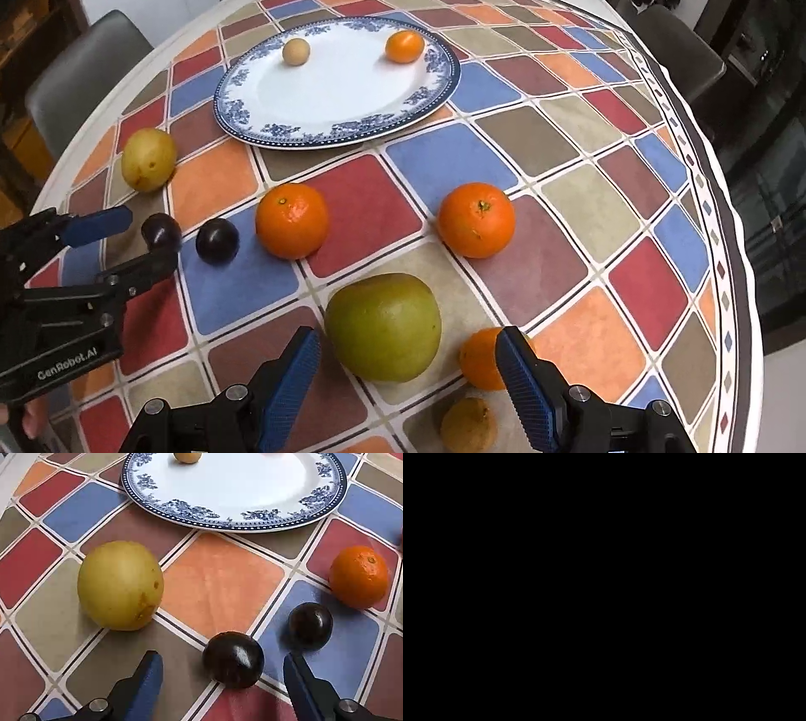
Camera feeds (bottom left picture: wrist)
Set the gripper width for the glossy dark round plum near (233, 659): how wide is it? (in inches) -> About 1.2 in.
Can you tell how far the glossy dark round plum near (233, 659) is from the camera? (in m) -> About 0.115 m.
